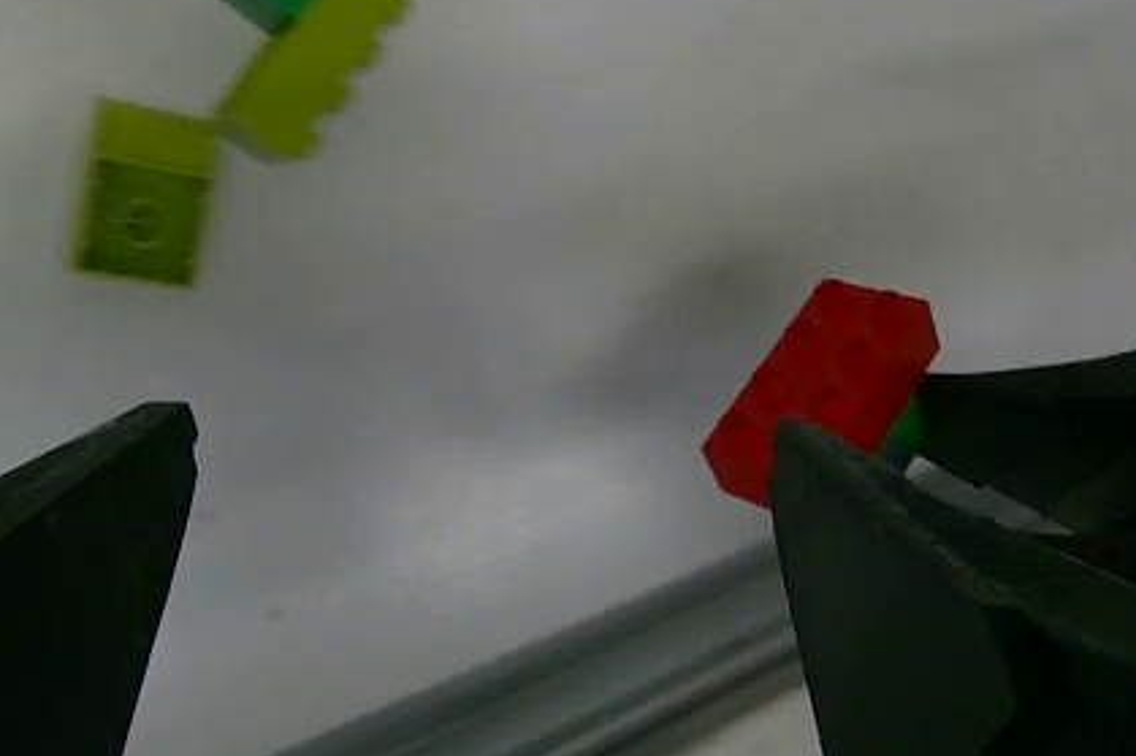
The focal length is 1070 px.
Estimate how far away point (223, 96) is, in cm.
30.5
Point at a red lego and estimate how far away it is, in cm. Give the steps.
Position in the image: (847, 367)
Opposite edges: (769, 355), (886, 439)
Span in pixels = sqrt((886 - 769)^2 + (439 - 355)^2) = 144 px
True span ≈ 3.6 cm
Distance from the camera = focal length * true span / span in pixels = 1070 * 3.6 / 144 = 26.8 cm
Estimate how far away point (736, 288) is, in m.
0.406
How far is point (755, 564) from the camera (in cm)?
42.9
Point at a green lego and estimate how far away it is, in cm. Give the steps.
Position in the image: (153, 158)
Opposite edges: (132, 277), (161, 111)
Span in pixels = sqrt((161 - 132)^2 + (277 - 111)^2) = 169 px
True span ≈ 4.5 cm
Distance from the camera = focal length * true span / span in pixels = 1070 * 4.5 / 169 = 28.5 cm
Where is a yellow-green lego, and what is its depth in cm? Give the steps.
Position in the image: (296, 77)
Opposite edges: (285, 30), (352, 76)
Span in pixels = sqrt((352 - 285)^2 + (76 - 30)^2) = 81 px
True span ≈ 2.1 cm
Distance from the camera = focal length * true span / span in pixels = 1070 * 2.1 / 81 = 27.7 cm
